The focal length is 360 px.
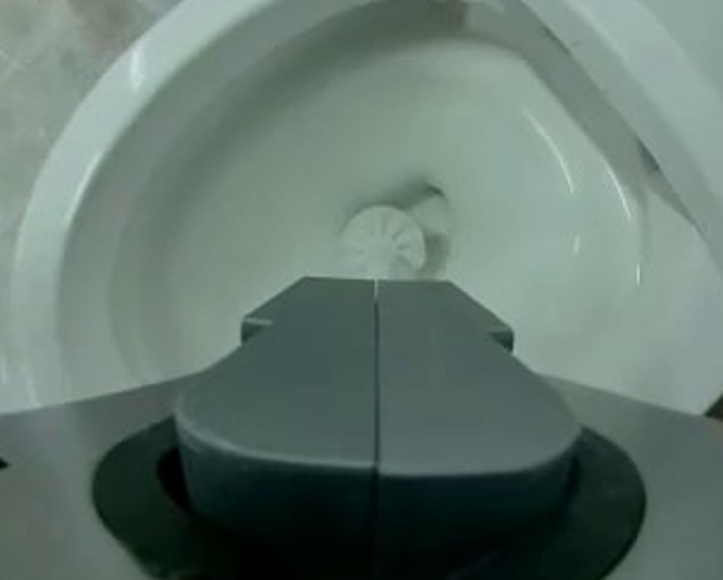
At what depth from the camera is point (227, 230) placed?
0.940 ft

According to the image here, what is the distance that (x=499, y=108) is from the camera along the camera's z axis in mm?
281

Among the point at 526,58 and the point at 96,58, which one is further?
the point at 96,58

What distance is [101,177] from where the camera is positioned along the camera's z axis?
177mm

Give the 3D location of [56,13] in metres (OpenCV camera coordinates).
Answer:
(-0.857, -0.682, 0.611)

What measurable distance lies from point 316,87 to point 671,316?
0.964 ft

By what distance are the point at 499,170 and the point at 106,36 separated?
914mm

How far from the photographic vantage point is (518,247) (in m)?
0.32

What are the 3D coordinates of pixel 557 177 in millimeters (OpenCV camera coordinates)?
(171, -90, 278)

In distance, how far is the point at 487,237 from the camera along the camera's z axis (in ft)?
1.14

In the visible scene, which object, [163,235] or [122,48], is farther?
[122,48]

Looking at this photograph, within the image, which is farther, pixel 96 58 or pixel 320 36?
pixel 96 58

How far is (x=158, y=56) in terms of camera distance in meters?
0.17

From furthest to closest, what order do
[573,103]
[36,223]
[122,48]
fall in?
1. [122,48]
2. [573,103]
3. [36,223]

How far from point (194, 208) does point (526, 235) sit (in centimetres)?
28.5

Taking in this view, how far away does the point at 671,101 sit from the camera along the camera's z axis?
0.13 meters

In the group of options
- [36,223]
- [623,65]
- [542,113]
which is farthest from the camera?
[542,113]

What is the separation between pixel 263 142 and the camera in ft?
0.88

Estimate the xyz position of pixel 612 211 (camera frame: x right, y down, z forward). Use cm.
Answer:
(19.7, -5.2, 24.5)

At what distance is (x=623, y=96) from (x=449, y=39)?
171mm

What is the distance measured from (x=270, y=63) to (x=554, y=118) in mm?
239

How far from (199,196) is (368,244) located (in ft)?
0.60

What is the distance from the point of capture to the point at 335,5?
18.8 cm
